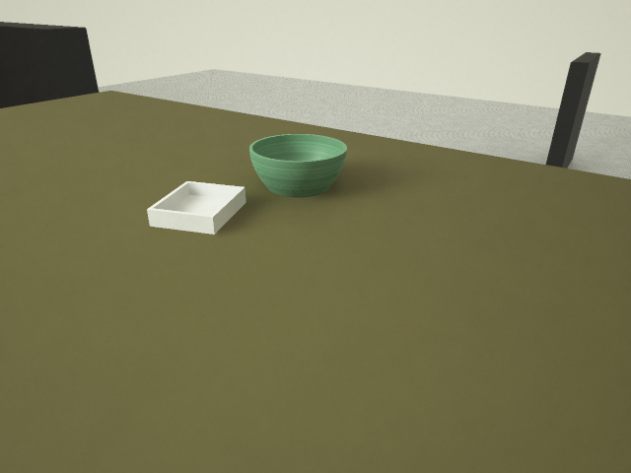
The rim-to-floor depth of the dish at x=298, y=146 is 4 centimeters.
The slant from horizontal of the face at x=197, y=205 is 0 deg.
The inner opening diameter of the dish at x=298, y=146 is 11 centimeters.
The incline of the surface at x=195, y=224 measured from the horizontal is 90 deg.
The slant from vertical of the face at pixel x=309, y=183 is 25 deg.
